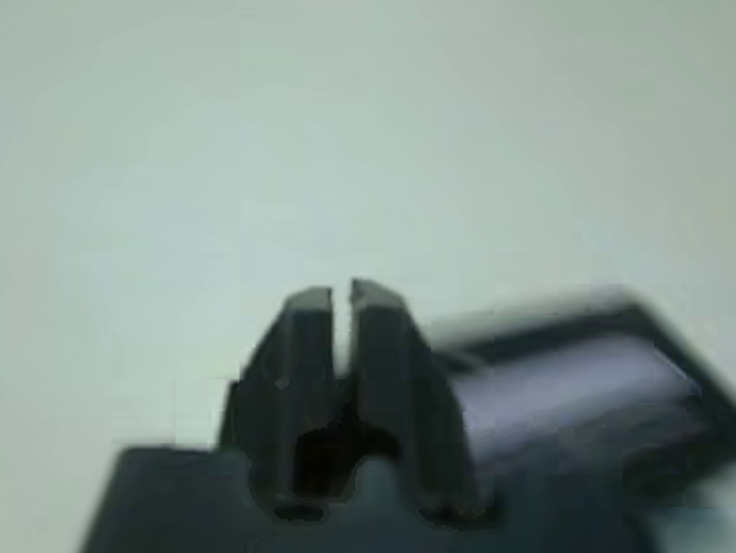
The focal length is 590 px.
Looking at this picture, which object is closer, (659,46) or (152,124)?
(152,124)

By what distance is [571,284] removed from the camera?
0.213 metres

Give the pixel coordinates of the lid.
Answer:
[575, 394]

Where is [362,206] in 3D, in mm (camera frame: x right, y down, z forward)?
(-2, -24, 212)

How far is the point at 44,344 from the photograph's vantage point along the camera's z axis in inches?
5.43

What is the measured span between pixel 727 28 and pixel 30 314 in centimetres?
54.5

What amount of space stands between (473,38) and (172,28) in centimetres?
16.6

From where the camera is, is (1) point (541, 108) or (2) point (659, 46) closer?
(1) point (541, 108)

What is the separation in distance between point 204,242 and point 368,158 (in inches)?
3.28

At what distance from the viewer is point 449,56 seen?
1.055 feet

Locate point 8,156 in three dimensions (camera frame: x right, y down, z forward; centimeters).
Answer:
(-11.0, -3.7, 18.0)

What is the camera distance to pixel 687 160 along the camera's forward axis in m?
0.308

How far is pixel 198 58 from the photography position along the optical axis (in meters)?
0.250

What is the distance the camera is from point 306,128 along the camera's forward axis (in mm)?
237

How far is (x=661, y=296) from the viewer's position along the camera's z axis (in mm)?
221

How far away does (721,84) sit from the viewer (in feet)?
1.310

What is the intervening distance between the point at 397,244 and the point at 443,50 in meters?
0.162
